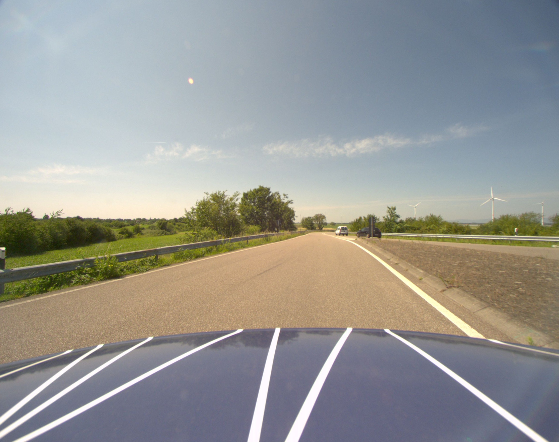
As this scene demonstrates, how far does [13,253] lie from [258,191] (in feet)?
153

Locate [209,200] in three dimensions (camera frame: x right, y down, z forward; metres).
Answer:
(-7.33, -2.14, 22.12)

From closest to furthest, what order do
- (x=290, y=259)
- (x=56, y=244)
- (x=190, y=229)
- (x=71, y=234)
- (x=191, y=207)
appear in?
(x=290, y=259)
(x=190, y=229)
(x=191, y=207)
(x=56, y=244)
(x=71, y=234)

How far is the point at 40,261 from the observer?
33.1m

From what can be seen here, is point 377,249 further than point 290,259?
Yes

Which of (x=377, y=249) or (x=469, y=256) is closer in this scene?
(x=469, y=256)

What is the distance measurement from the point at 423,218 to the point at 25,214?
107 metres

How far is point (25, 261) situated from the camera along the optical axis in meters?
31.8

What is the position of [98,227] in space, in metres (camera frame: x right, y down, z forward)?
(-52.19, 1.93, 60.83)

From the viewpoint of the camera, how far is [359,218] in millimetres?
52555

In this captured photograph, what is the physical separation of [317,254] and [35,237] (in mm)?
57481

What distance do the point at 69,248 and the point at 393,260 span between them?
202 ft

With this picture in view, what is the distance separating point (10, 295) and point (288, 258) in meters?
8.21

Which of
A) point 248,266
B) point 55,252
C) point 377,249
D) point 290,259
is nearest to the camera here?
point 248,266

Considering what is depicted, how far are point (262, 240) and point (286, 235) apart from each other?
14.8 ft

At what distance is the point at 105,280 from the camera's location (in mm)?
6163

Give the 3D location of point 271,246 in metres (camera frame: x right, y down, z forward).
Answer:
(-0.61, 1.88, 16.00)

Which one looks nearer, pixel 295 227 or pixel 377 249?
pixel 377 249

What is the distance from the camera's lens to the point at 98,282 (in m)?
5.98

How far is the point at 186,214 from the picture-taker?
21.3 meters

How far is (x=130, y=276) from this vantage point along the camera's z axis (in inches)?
268

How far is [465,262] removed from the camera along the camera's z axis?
281 inches

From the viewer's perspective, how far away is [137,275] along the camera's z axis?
7.01 metres
